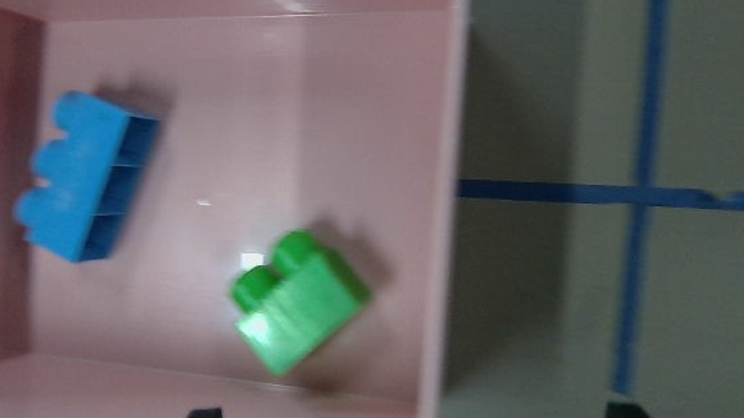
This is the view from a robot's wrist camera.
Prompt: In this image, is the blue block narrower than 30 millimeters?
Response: No.

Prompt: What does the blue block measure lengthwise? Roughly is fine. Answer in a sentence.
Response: Measured along its longest side, the blue block is about 94 millimeters.

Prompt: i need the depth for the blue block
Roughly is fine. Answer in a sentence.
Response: In this image, the depth of the blue block is roughly 365 millimeters.

